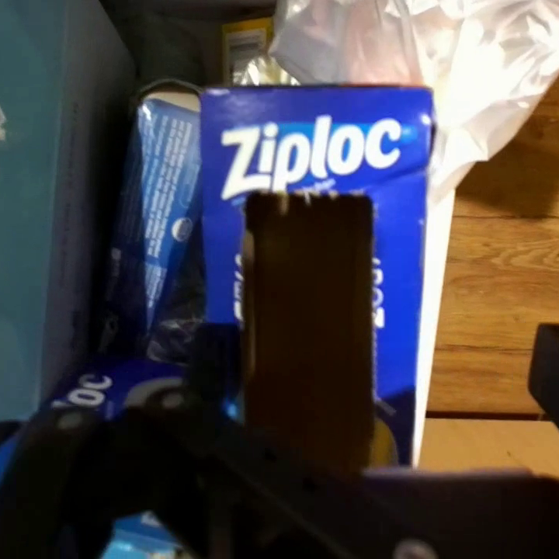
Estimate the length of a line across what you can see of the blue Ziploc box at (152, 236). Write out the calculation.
Real size ≈ 13.8 cm
Endpoints: (131, 355), (181, 84)
Apparent size = sqrt((181 - 131)^2 + (355 - 84)^2) = 276 px
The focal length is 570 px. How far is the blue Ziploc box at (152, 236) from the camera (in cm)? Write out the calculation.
Distance = focal length * real size / apparent size = 570 * 13.8 / 276 = 28.5 cm
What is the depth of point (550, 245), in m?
0.939
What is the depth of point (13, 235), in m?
0.222
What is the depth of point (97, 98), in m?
0.278
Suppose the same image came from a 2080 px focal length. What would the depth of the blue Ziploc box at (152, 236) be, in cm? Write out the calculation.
Distance = focal length * real size / apparent size = 2080 * 13.8 / 276 = 104.0 cm
